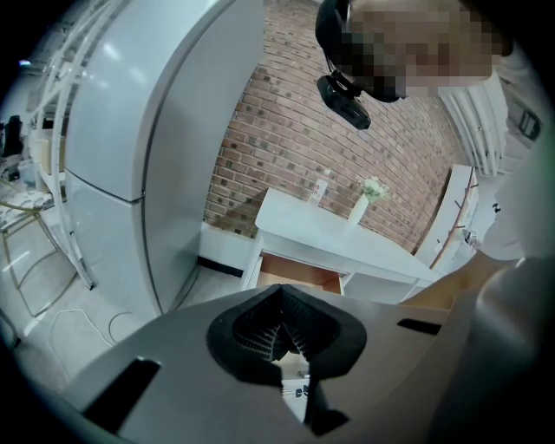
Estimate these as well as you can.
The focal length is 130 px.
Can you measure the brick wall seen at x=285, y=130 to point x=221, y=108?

My estimate is 14.6 inches.

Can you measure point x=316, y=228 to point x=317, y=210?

My estimate is 13.7 inches.

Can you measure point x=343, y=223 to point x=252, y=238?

My estimate is 23.4 inches.

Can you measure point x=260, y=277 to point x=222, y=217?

My estimate is 22.3 inches.

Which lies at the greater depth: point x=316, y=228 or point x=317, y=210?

Farther: point x=317, y=210

